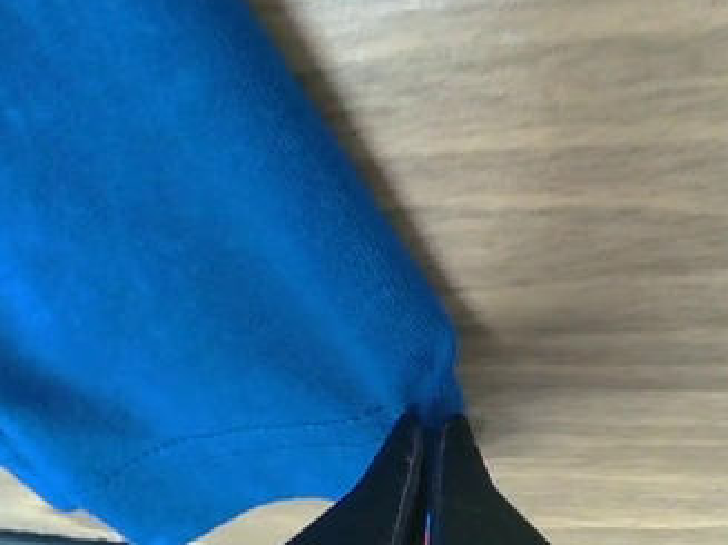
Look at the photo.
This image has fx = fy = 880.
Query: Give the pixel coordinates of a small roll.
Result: No small roll in this image
Query: What is the distance between the camera and the hem seen at (286, 448), in mm?
Result: 170 mm
